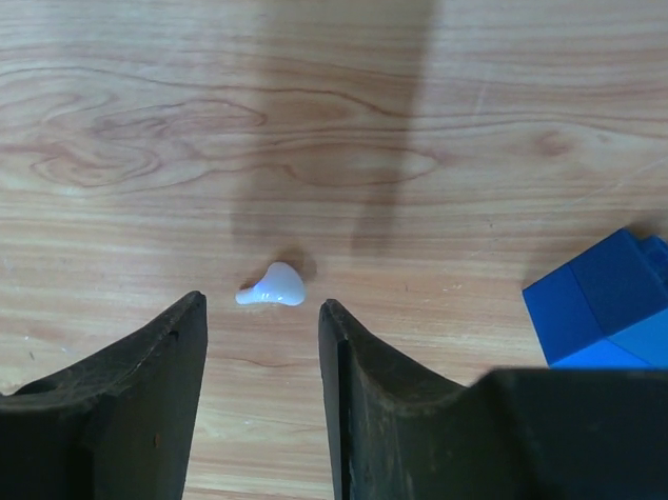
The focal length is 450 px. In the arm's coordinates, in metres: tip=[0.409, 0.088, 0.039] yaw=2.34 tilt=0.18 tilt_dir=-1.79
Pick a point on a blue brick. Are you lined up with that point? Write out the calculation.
Blue brick: pixel (631, 302)
Spot straight below the gripper: (270, 253)
Offset right in the picture ≈ 0.109 m
Offset up in the picture ≈ 0.013 m (measured parallel to the ground, though from here the point appears below the landing spot)
Picture right, in the arm's axes = (cos(yaw), sin(yaw)) = (cos(2.34), sin(2.34)) = (-0.696, 0.718)
Picture up, in the arm's axes = (-sin(yaw), cos(yaw)) = (-0.718, -0.696)
Move = offset right · picture right + offset up · picture up = 0.109 · (-0.696, 0.718) + 0.013 · (-0.718, -0.696) = (-0.085, 0.069) m
New position = tip + move = (0.409, 0.088) + (-0.085, 0.069) = (0.324, 0.157) m
Length of the move = √((-0.085)² + 0.069²) = 0.109 m
Lined up (within 0.02 m)? 0.109 ≥ 0.02, so no
